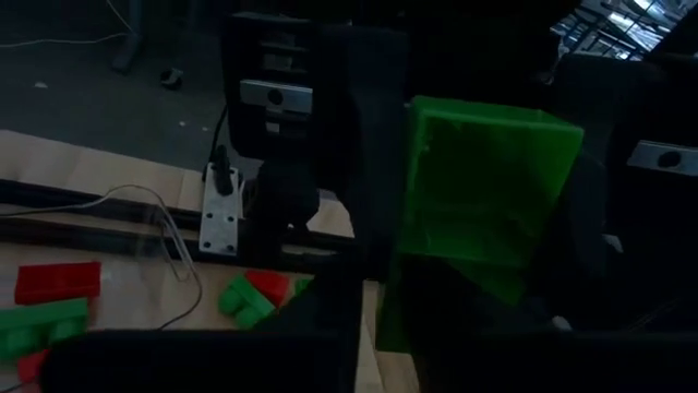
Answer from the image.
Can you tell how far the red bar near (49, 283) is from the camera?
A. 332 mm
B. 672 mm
A
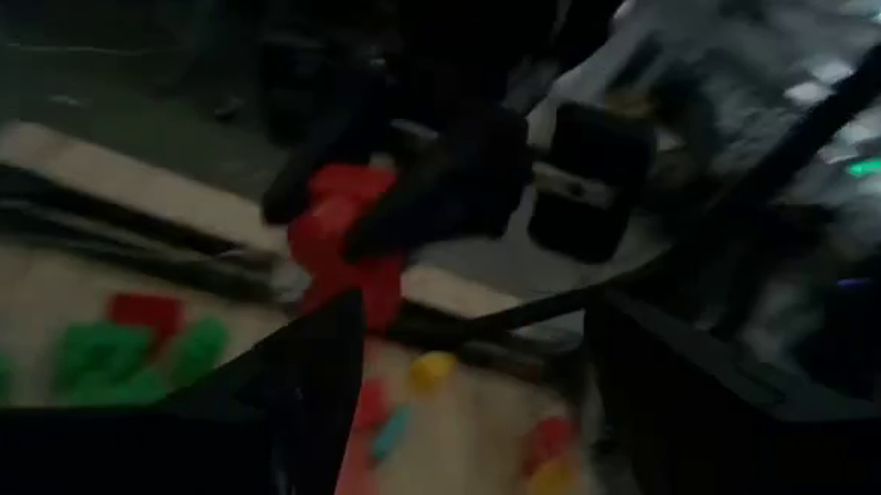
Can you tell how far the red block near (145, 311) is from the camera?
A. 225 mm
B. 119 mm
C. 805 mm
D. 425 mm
D
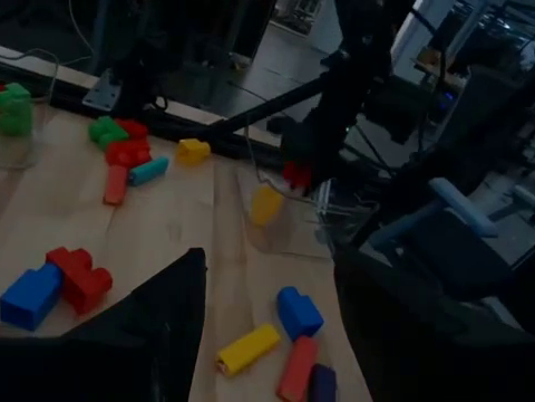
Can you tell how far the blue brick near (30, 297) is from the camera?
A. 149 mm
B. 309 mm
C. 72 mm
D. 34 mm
B
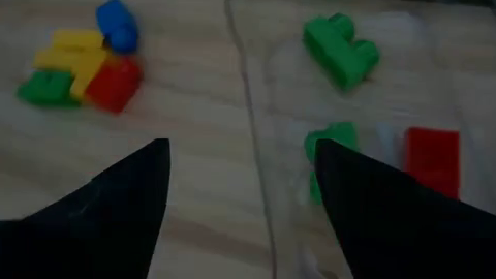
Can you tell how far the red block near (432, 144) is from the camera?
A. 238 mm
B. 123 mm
A
